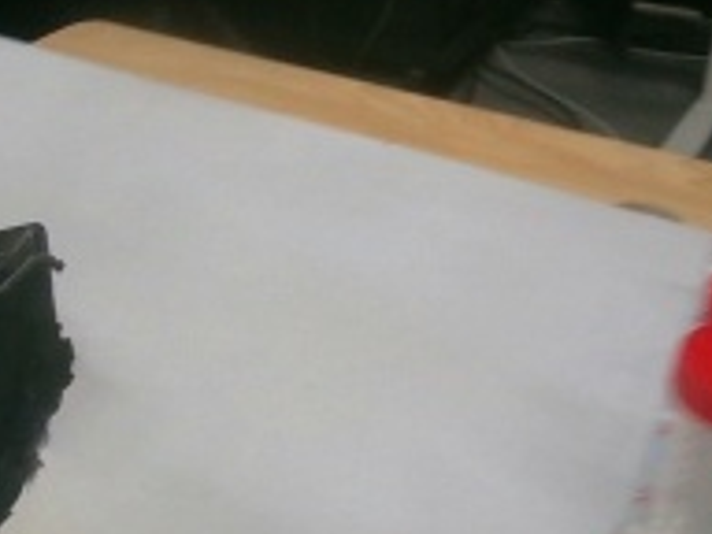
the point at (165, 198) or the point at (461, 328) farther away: The point at (165, 198).
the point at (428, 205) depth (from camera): 0.433 m.
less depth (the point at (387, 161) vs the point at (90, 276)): The point at (90, 276).
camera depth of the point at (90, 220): 0.447 m.
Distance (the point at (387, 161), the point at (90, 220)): 0.171 m.
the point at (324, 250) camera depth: 0.409 m.
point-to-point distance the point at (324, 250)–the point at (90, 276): 0.118 m.
